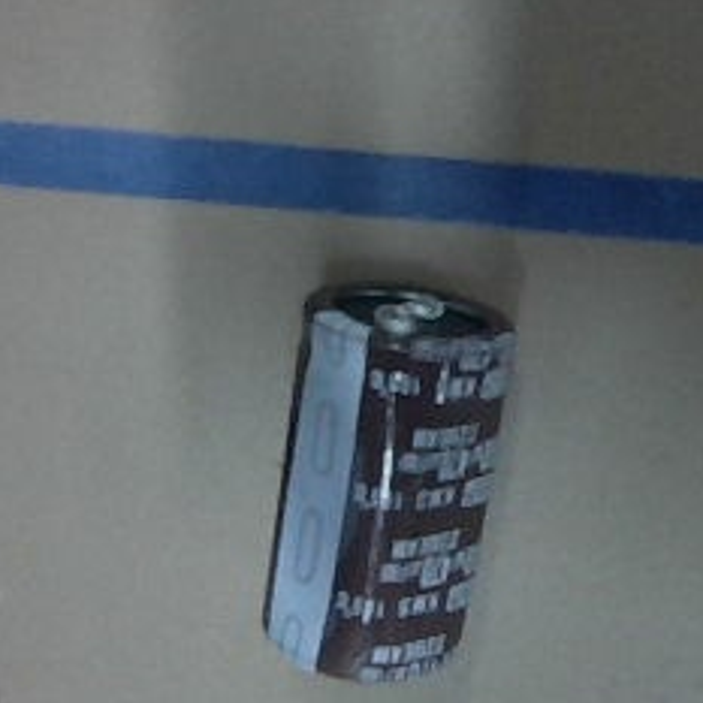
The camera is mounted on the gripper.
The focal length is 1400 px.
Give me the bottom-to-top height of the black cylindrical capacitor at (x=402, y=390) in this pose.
3.0 centimeters.
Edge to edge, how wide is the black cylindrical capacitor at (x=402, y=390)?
2.8 centimeters.
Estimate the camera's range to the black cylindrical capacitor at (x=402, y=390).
18.4 centimeters.
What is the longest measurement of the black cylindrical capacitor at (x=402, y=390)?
5.6 centimeters.
